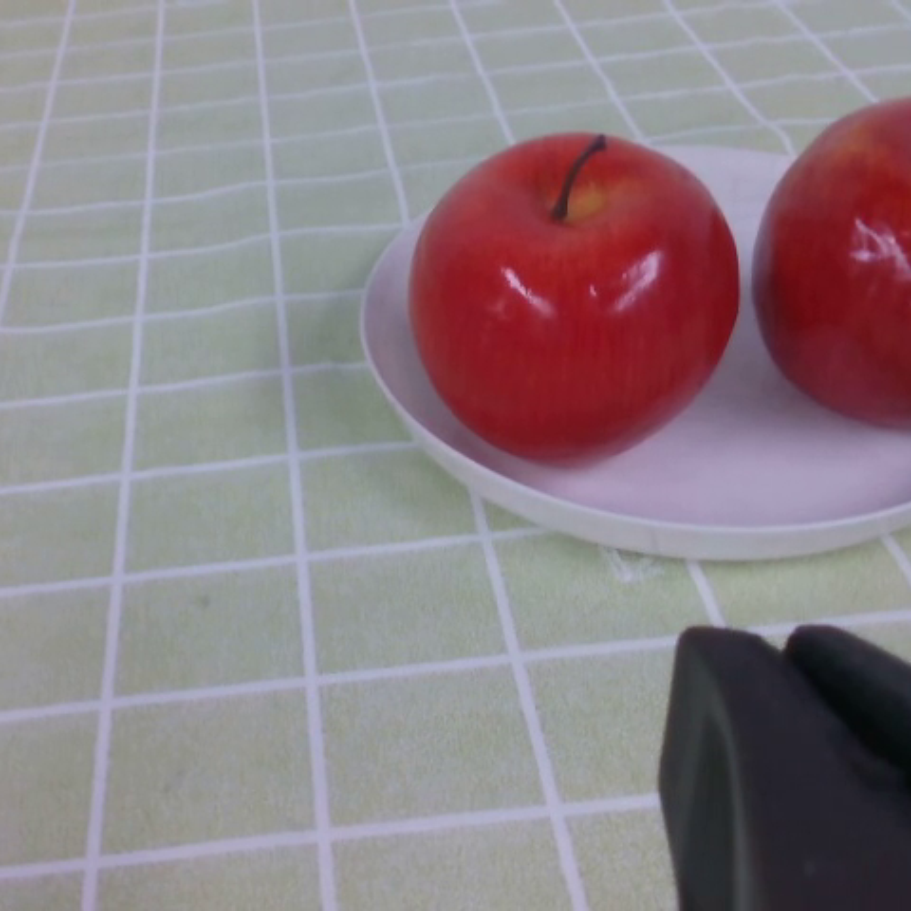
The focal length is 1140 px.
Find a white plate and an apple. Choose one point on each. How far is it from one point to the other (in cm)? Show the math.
White plate: pixel (758, 475), depth ≈ 30.2 cm
Apple: pixel (572, 302), depth ≈ 26.2 cm
Gap across the image ≈ 6.9 cm
Depth gap = 30.2 - 26.2 = 4.0 cm
Total distance = √(gap across the image² + depth gap²) = √(6.9² + 4.0²) = 8.0 cm
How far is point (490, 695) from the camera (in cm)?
26.1
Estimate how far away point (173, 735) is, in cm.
26.2
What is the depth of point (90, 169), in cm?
47.2
